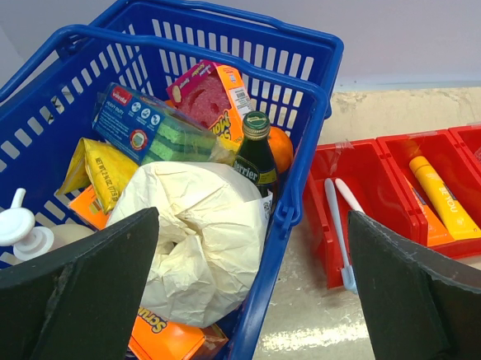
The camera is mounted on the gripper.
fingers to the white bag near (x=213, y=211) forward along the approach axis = 42 mm
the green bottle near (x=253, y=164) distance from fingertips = 200 mm
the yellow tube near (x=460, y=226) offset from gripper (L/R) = right 265 mm
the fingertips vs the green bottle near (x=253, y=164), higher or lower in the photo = lower
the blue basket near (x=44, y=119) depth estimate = 329 mm
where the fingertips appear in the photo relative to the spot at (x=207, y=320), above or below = above
